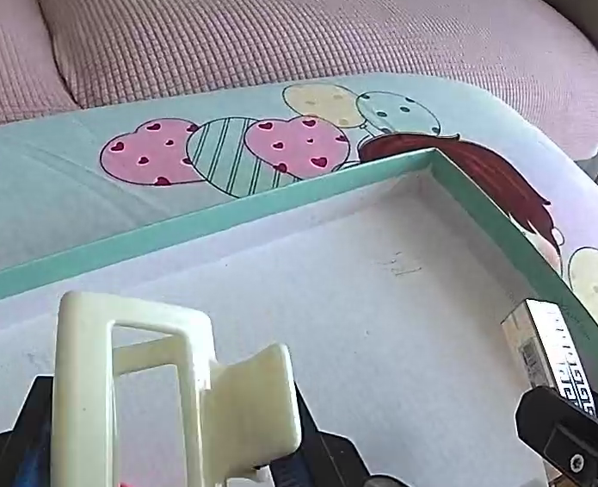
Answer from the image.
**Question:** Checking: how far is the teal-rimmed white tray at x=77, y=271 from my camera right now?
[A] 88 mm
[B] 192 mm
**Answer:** B

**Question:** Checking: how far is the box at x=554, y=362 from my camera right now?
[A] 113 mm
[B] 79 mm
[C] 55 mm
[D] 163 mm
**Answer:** D

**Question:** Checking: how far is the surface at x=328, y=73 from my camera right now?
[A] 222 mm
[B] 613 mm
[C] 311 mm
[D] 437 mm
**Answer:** D

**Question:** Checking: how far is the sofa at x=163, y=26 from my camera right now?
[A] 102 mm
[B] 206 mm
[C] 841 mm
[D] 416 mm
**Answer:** D

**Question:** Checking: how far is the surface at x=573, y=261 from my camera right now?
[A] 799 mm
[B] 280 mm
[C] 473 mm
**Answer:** B

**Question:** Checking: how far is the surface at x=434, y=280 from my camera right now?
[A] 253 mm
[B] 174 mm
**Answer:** A

